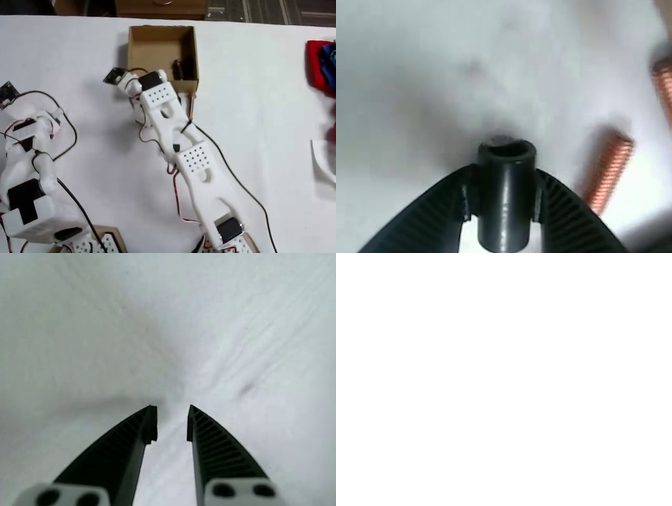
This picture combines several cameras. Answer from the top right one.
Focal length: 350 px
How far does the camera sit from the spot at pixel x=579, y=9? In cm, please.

10.6

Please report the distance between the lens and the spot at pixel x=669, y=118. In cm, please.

12.0

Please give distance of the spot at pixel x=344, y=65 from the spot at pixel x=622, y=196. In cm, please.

10.8

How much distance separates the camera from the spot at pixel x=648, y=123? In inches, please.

4.8

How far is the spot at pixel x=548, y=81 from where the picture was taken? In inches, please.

4.5

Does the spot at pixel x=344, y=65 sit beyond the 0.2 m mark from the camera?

Nope.

